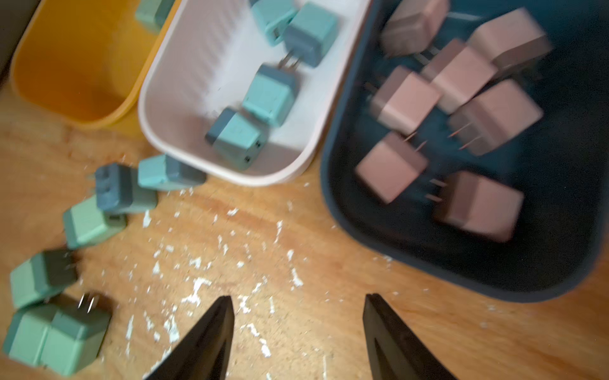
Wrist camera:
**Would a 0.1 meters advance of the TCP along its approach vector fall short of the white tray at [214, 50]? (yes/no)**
Yes.

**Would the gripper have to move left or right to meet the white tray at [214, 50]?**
left

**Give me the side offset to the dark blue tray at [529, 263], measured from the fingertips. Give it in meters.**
right: 0.156

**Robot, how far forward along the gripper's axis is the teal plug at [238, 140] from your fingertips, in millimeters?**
138

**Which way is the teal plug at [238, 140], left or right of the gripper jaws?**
left

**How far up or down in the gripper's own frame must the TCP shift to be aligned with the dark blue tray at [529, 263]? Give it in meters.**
down: 0.020

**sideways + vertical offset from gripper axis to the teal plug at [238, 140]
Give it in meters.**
left: 0.059, up: 0.032

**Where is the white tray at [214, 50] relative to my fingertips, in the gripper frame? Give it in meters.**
left: 0.095, up: 0.107, forward: 0.212

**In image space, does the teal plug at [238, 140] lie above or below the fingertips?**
Above.

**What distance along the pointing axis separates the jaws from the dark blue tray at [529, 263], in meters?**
0.045

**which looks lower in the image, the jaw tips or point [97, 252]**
The jaw tips.

